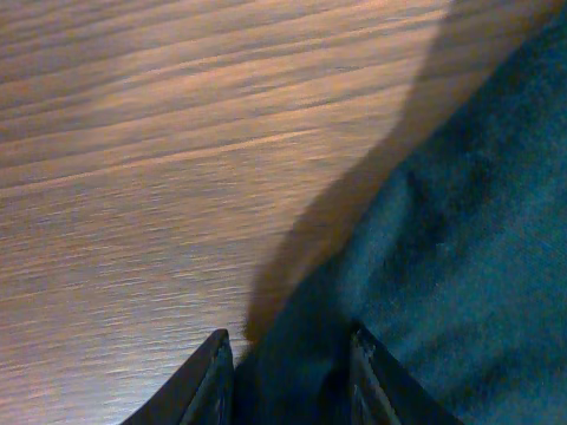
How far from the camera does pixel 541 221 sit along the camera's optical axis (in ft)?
0.29

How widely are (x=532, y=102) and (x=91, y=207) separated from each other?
122mm

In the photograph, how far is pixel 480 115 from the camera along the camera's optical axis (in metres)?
0.09

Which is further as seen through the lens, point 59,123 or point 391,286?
point 59,123

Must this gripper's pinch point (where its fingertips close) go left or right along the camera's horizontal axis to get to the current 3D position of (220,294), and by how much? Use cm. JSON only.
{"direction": "left", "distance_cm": 2.0}

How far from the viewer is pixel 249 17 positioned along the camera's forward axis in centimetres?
10.8

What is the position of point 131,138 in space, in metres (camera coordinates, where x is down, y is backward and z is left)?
(-0.022, -0.114, 0.045)

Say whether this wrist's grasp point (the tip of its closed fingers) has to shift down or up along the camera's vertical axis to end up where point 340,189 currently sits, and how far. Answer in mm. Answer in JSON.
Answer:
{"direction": "up", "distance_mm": 40}

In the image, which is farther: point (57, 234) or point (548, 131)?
point (57, 234)

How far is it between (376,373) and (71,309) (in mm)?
94

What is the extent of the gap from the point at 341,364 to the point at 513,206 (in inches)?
2.22

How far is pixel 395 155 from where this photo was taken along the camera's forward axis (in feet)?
0.33

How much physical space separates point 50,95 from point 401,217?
0.361 feet

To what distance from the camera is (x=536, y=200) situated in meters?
0.09

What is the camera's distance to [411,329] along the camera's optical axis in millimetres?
93

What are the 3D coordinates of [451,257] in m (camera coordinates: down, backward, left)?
(0.011, -0.092, -0.041)

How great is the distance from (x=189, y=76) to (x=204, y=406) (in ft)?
0.28

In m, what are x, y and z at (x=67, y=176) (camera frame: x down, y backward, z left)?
(-0.011, -0.117, 0.065)

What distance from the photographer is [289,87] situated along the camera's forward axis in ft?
0.35

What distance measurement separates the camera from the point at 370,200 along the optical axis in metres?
0.10

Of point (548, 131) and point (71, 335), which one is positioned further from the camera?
point (71, 335)

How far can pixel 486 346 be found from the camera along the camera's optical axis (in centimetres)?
9.1

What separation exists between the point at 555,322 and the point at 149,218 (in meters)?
0.11

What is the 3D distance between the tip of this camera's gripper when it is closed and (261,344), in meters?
0.01

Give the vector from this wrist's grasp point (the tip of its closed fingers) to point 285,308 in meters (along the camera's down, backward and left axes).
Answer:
(-0.008, -0.007, 0.001)
